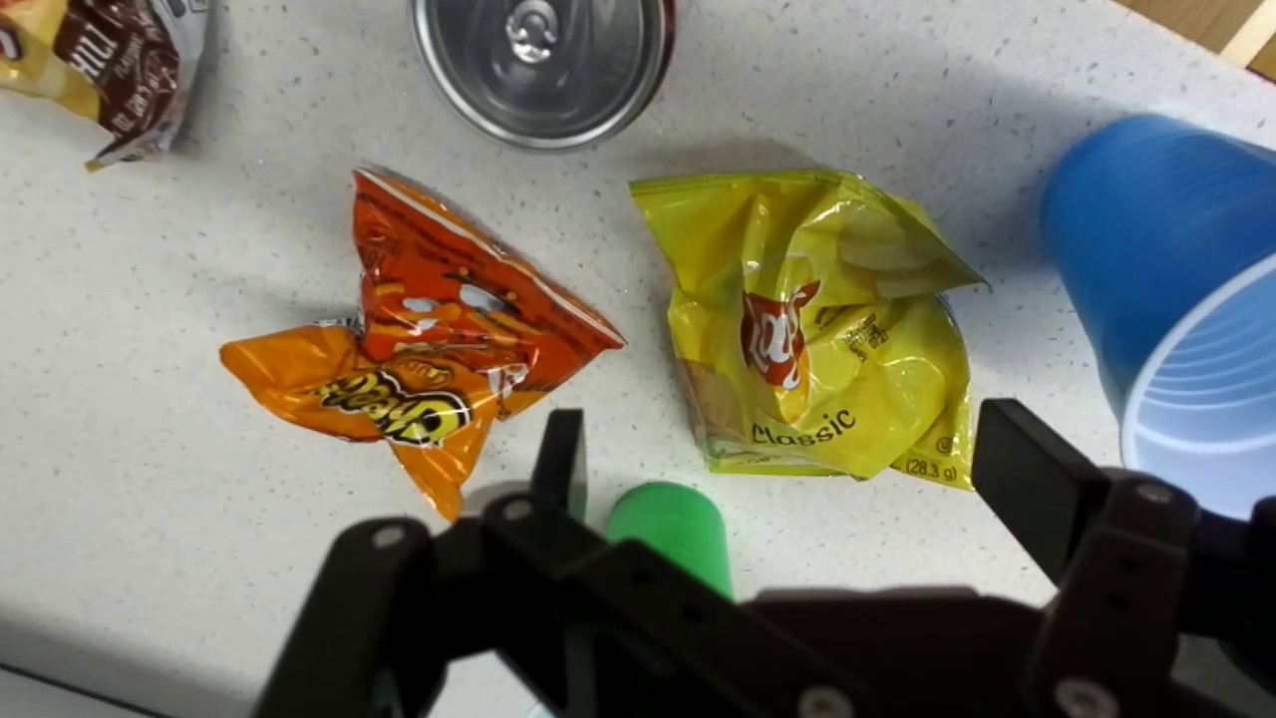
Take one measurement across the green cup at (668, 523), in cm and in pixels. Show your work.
Real size: about 5.8 cm
Opposite edges: (617, 499), (728, 551)
Apparent size = sqrt((728 - 617)^2 + (551 - 499)^2) = 123 px
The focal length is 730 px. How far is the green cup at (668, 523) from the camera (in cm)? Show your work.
Depth = focal length * real size / apparent size = 730 * 5.8 / 123 = 34.4 cm
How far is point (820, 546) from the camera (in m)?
0.366
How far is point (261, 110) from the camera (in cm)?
27.5
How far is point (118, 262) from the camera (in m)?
0.319
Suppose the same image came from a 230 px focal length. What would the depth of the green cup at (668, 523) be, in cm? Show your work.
Depth = focal length * real size / apparent size = 230 * 5.8 / 123 = 10.8 cm
